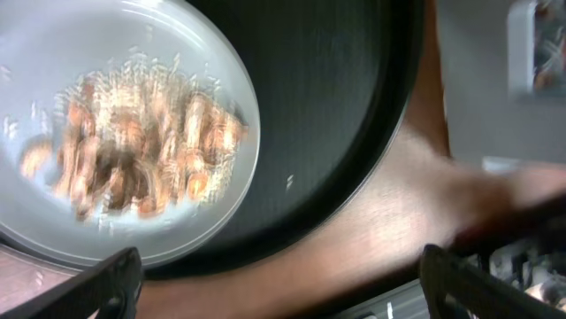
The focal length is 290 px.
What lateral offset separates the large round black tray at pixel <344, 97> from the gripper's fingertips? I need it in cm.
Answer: right 5.1 cm
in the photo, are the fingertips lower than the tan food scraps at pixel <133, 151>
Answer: yes
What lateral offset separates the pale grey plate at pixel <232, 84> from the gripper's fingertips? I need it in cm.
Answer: left 3.8 cm
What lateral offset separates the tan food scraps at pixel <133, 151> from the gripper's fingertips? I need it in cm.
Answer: left 10.1 cm
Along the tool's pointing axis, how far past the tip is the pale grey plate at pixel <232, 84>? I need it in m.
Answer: ~0.146 m
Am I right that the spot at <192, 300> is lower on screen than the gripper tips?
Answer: yes
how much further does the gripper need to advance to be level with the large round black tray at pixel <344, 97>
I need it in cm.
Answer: ~16.5 cm
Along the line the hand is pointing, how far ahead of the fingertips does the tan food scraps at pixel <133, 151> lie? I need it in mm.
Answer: ~105 mm
